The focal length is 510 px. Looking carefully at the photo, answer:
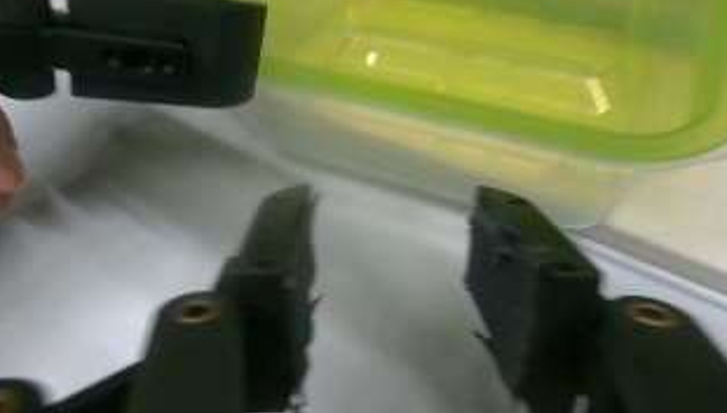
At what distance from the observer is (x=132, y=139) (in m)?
0.215

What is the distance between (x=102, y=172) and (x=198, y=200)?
0.049 metres

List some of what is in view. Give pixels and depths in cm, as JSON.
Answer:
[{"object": "box", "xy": [538, 31], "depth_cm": 20.2}]

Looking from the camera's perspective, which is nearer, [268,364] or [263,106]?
[268,364]

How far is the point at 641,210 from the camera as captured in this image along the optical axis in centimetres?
15.0

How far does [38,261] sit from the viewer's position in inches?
7.25

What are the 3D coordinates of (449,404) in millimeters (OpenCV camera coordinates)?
(23, 54, 140)

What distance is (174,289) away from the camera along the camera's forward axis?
0.558 feet

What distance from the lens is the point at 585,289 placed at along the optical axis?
0.073 m

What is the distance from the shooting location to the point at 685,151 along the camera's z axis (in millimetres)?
121

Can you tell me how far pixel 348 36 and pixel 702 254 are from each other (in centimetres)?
15.0

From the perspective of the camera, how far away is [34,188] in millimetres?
206

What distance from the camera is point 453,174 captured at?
17.2 centimetres

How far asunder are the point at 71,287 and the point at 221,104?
4.22 inches

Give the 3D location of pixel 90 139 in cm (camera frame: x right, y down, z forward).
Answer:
(-12.0, -2.9, 21.9)

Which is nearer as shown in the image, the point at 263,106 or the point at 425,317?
the point at 425,317

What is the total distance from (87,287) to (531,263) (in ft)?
0.521

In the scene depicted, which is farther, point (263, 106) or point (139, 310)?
point (263, 106)
